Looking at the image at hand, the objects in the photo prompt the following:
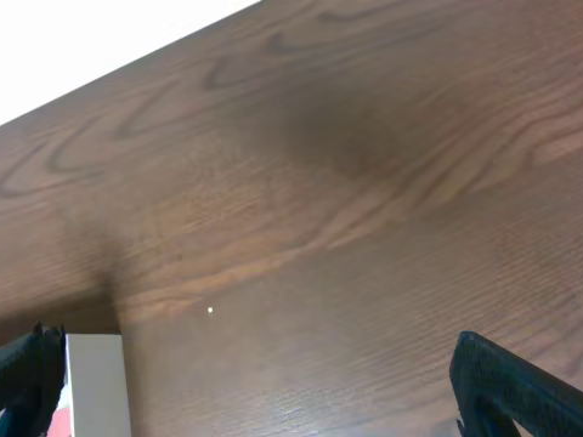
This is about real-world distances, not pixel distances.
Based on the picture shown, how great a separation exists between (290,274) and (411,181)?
15.9cm

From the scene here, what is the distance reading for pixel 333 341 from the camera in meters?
0.39

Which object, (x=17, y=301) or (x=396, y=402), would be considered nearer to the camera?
(x=396, y=402)

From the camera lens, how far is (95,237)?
0.46 metres

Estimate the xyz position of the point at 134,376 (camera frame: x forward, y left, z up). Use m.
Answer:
(0.405, 0.167, -0.169)

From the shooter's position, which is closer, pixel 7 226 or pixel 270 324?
pixel 270 324

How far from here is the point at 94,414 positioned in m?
0.34

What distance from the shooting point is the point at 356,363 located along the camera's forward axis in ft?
1.25

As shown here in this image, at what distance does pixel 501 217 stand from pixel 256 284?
25.0cm

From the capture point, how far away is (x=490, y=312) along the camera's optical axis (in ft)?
1.24

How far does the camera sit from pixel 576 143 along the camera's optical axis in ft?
1.35

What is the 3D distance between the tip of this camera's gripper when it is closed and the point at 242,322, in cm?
32.3

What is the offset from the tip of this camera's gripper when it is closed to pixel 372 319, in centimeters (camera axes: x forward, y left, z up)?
(29.5, -8.6, -6.4)

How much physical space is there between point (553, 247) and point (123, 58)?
55.5 cm

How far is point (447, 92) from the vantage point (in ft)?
1.47

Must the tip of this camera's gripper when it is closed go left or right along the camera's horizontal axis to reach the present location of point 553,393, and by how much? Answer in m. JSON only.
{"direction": "right", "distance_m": 0.051}

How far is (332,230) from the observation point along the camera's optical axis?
42.1cm

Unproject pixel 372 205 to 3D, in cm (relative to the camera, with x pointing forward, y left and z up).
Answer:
(42.2, -8.4, 1.3)

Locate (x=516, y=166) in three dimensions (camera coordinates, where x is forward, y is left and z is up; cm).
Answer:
(41.3, -22.4, 5.2)

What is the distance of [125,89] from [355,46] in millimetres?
306

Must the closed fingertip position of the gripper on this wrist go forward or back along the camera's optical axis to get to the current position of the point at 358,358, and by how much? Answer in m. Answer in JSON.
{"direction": "forward", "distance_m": 0.287}

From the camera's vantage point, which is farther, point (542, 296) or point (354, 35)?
point (354, 35)

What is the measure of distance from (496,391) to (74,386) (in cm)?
34.8

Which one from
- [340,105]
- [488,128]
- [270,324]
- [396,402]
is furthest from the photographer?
[340,105]

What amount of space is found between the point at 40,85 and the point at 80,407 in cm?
42.8

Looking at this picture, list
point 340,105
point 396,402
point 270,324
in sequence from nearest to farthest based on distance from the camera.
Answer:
point 396,402 < point 270,324 < point 340,105

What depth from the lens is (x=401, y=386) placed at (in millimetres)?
370
